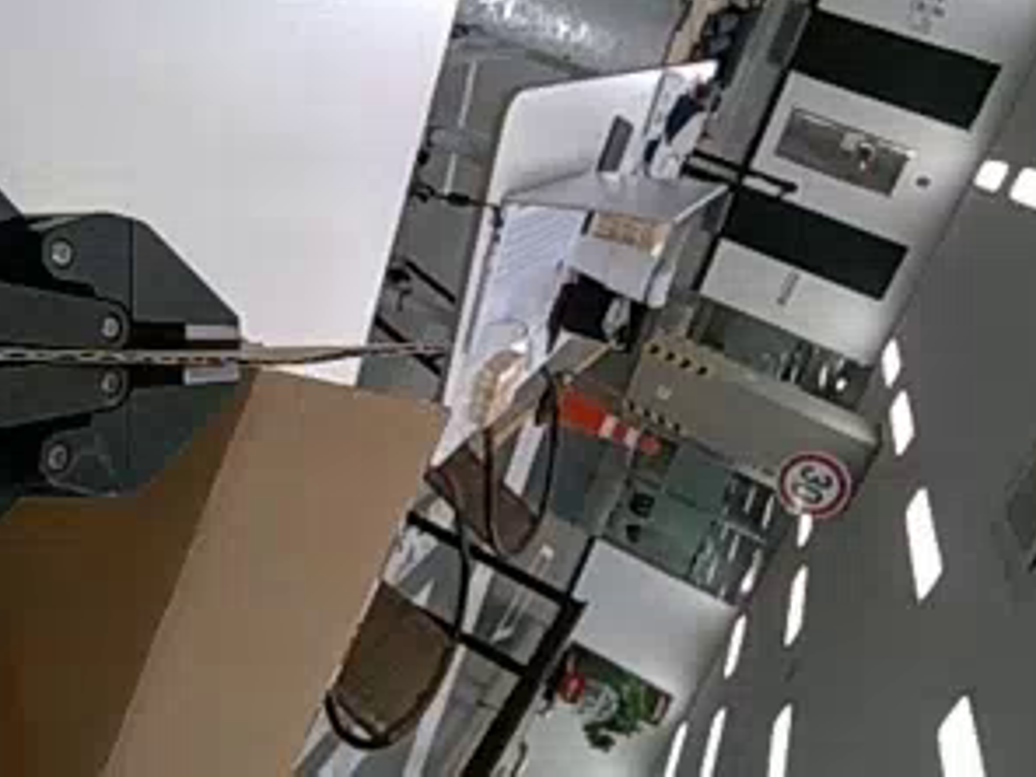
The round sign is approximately 0.45 meters in width.
